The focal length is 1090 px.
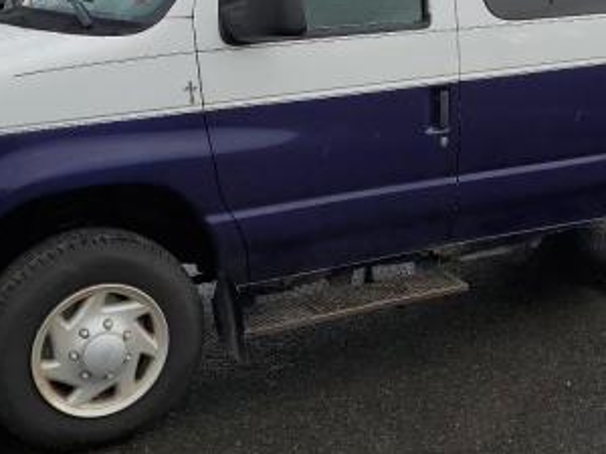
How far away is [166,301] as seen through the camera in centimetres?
391

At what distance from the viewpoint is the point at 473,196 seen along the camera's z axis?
449cm

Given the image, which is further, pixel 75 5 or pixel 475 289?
pixel 475 289

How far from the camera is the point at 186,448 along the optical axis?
397 cm

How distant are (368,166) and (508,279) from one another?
1.91m

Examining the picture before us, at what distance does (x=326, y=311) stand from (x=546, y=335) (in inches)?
49.2

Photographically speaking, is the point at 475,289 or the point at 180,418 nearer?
the point at 180,418

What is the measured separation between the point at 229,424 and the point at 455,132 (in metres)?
1.44

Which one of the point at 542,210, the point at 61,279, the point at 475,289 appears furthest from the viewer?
the point at 475,289

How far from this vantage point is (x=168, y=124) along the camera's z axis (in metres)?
3.82

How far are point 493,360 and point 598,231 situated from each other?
2317 millimetres

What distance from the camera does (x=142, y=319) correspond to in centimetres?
398

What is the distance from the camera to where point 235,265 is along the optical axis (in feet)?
13.5

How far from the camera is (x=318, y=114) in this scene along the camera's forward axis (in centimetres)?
406

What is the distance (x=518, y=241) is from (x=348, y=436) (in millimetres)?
1279

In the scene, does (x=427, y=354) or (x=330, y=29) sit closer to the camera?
(x=330, y=29)

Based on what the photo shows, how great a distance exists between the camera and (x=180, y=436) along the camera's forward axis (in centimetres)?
406

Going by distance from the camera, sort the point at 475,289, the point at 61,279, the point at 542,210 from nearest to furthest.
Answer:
the point at 61,279, the point at 542,210, the point at 475,289

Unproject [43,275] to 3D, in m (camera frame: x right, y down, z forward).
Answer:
(-0.87, 0.16, 3.72)

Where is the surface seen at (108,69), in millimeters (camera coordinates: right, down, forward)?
(-662, -536, 3709)

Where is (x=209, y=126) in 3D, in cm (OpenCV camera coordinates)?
(-33, -36, 389)

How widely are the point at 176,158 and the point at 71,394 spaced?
35.6 inches

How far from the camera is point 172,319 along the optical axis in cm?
394
